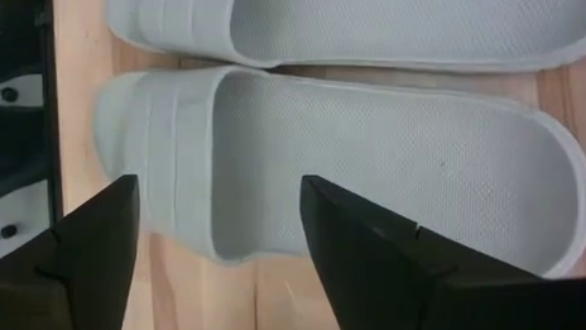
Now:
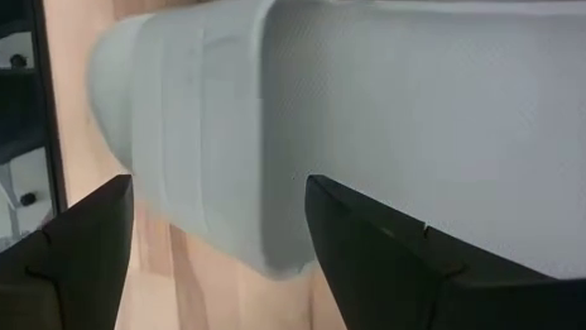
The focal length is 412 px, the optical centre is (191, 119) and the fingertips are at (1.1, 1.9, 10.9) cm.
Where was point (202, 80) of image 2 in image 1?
[177, 124]
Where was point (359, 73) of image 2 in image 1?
[283, 125]
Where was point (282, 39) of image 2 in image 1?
[230, 100]
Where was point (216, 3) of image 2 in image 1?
[188, 72]
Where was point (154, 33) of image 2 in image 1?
[145, 88]
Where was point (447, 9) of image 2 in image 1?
[342, 86]
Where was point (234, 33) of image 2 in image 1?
[198, 94]
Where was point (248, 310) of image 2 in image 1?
[208, 302]
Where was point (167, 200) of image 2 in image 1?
[149, 211]
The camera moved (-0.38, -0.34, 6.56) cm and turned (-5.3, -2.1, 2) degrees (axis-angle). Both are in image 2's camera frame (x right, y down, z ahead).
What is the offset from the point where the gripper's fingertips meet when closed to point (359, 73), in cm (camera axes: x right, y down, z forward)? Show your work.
In image 1: (283, 125)
Lens distortion: small
With the camera's turn undone = (283, 125) rotated by (5.3, 2.1, -2) degrees = (299, 83)
Parallax in x = 299 − 359 = -60 px
Pixels from centre = 299 − 191 = 108 px
Depth = (focal length × move right − pixels from centre × move ahead) / parallax = (412 × (-0.38) − 108 × 6.56) / (-60) = (-156.56 − 708.48) / (-60) = -865.04 / (-60) = 14.4 cm
Right of the camera = (x − centre x) × depth / focal length = (359 − 191) × 14.4 / 412 = 5.9 cm
Down from the camera = (y − centre y) × depth / focal length = (73 − 119) × 14.4 / 412 = -1.6 cm
From the fingertips = (right, down, depth) − fingertips = (5.9, -1.6, 14.4) − (1.1, 1.9, 10.9) = (4.8, -3.5, 3.5) cm
Between the fingers? no
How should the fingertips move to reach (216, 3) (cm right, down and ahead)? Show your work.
In image 1: (188, 72)
Lens distortion: small
With the camera's turn undone = (188, 72) rotated by (5.3, 2.1, -2) degrees = (201, 33)
Parallax in y = 33 − 3 = 30 px
Pixels from centre = 33 − 119 = -86 px
Depth = (focal length × move down − pixels from centre × move ahead) / parallax = (412 × (-0.34) − (-86) × 6.56) / 30 = (-140.08 − (-564.16)) / 30 = 424.08 / 30 = 14.1 cm
Right of the camera = (x − centre x) × depth / focal length = (216 − 191) × 14.1 / 412 = 0.9 cm
Down from the camera = (y − centre y) × depth / focal length = (3 − 119) × 14.1 / 412 = -4.0 cm
From the fingertips = (right, down, depth) − fingertips = (0.9, -4.0, 14.1) − (1.1, 1.9, 10.9) = (-0.2, -5.9, 3.2) cm
Between the fingers? no
